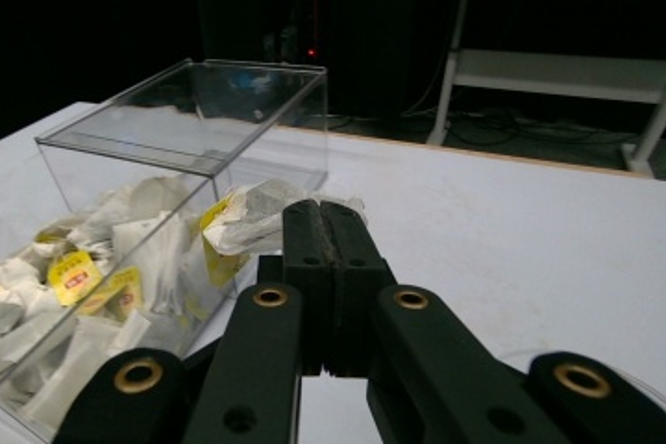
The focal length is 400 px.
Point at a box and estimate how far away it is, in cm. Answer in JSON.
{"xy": [211, 128], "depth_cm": 44.3}
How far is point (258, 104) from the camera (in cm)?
39.7
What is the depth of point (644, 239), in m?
0.317
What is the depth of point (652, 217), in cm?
33.7
